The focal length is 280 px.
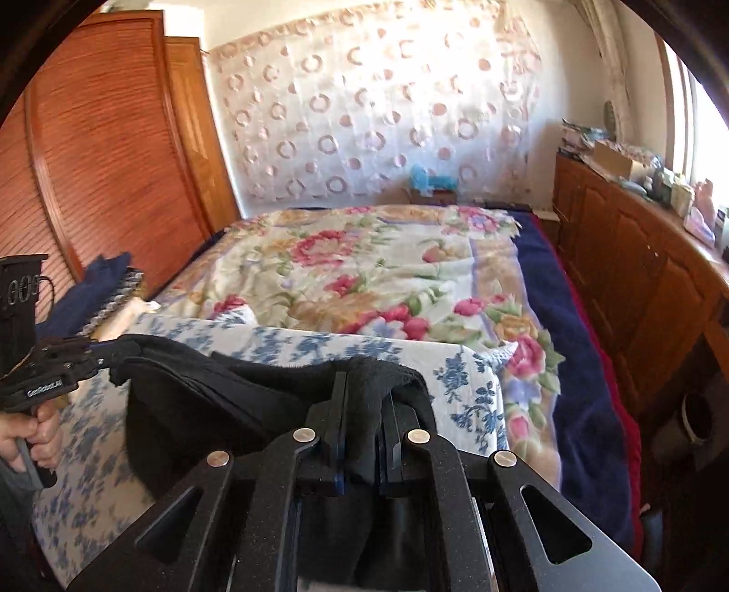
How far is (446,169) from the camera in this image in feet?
5.20

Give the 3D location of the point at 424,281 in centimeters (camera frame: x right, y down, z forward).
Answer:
(16.7, -7.7, 79.3)

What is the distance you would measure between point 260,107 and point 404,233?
1473 mm

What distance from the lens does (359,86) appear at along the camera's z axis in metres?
1.33

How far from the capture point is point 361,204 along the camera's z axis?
1.89 meters

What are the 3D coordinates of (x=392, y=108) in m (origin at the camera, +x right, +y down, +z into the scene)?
(0.157, -1.216, 1.402)

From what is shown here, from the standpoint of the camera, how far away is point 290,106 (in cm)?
147.0

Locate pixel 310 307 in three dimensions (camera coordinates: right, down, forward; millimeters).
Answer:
(-152, -3, 775)

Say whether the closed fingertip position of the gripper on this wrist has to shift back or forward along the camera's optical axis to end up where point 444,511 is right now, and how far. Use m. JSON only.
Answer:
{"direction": "back", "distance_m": 0.081}

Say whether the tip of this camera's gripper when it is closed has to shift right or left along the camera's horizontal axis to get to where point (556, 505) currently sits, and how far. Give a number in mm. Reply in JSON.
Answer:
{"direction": "right", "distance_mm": 45}

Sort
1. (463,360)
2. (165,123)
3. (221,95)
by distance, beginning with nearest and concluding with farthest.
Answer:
(463,360), (165,123), (221,95)

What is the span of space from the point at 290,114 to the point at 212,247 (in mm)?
1086

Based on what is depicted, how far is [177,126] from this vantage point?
0.86 metres

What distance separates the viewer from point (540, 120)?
3.821 ft

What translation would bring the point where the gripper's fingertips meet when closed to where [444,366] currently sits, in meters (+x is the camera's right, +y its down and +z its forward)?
(0.078, 0.023, 0.148)

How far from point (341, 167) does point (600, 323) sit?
1787 millimetres

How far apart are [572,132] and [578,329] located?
1.30m

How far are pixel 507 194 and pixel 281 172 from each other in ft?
5.12

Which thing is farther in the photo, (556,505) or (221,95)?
(221,95)

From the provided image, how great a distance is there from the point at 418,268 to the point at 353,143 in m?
1.24

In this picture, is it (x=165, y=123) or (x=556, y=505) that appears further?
(x=165, y=123)

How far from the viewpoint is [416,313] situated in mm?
697

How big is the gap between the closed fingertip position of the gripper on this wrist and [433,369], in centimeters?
16.3

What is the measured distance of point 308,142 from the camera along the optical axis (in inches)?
64.59

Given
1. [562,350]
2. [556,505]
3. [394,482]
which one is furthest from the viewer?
[562,350]

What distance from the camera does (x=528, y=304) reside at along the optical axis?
2.152 ft

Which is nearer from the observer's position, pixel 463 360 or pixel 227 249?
pixel 463 360
